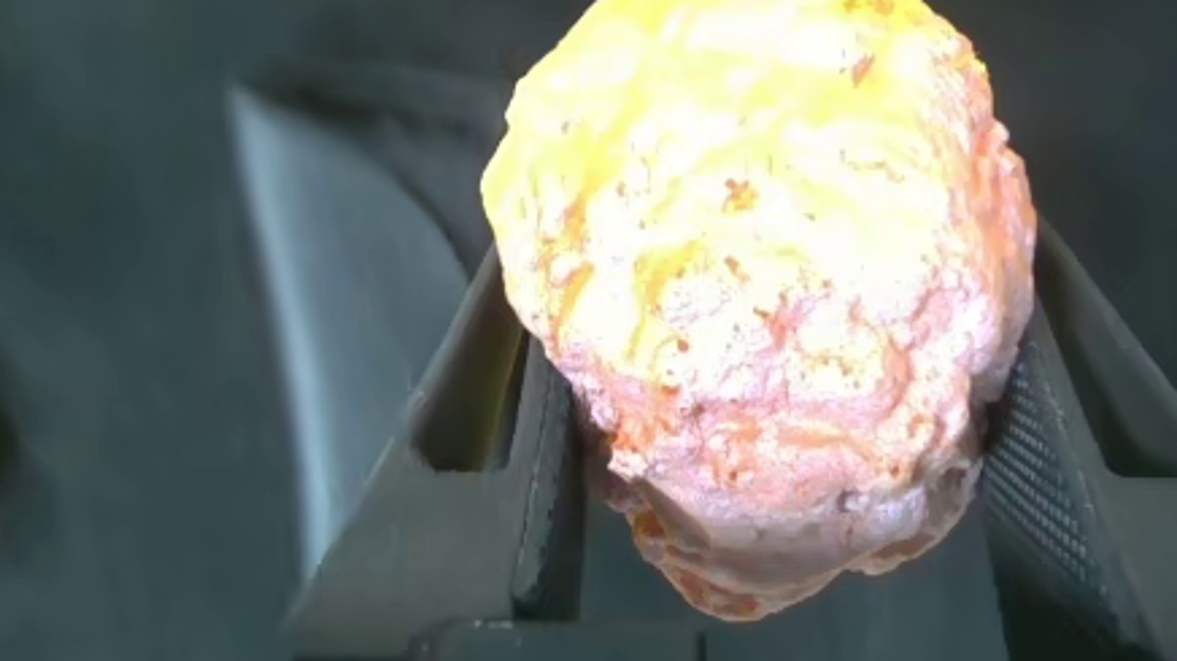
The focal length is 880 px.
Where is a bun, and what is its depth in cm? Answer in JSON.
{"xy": [759, 257], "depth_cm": 7.3}
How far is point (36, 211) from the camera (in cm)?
27.8
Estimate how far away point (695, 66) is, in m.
0.084
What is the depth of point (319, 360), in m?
0.246
